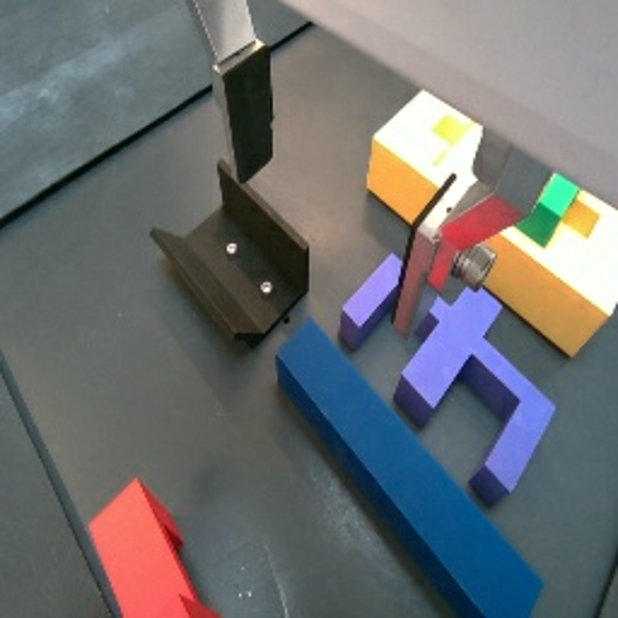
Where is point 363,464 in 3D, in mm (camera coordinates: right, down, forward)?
(41, 79, 253)

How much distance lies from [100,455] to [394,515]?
8.75 inches

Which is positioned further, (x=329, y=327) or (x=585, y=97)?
(x=329, y=327)

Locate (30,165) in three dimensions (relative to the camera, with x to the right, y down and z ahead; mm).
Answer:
(-288, -114, 395)

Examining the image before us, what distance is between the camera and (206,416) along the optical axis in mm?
304

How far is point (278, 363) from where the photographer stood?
0.293 meters

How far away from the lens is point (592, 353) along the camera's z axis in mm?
332

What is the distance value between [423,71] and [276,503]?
0.833 ft

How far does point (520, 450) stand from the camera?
0.265 meters

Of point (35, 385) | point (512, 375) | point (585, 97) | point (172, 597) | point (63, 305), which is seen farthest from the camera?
point (63, 305)

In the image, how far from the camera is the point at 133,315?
344 millimetres

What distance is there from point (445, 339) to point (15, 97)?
459 millimetres

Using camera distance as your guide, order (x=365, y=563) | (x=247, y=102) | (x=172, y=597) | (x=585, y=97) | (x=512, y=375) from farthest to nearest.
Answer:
(x=512, y=375), (x=365, y=563), (x=172, y=597), (x=247, y=102), (x=585, y=97)

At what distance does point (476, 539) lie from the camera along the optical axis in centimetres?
23.3

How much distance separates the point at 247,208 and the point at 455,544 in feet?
0.872

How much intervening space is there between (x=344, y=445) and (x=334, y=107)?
13.58 inches

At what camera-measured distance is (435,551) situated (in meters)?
0.230

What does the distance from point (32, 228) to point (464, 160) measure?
44.3cm

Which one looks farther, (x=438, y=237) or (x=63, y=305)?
(x=63, y=305)

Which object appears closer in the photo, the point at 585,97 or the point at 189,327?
the point at 585,97

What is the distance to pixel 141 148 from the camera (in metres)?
0.444

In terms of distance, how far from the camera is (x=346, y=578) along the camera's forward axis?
256 millimetres

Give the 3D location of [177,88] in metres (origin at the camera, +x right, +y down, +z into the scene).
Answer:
(-0.157, -0.208, 0.470)
